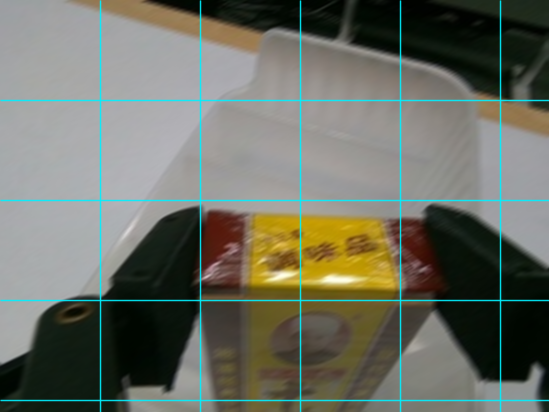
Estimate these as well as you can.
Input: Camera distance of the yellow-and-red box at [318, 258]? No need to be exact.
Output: 8 cm
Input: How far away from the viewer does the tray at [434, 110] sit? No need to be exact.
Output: 22 cm
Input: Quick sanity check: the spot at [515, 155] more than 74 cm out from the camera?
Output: no
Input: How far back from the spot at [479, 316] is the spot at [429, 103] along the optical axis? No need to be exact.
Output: 15 cm
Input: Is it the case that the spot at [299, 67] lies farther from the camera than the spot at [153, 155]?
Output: no
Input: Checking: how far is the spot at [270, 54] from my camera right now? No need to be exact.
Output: 23 cm
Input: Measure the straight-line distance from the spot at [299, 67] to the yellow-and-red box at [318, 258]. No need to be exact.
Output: 18 cm
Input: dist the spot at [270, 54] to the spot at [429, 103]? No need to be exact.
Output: 10 cm
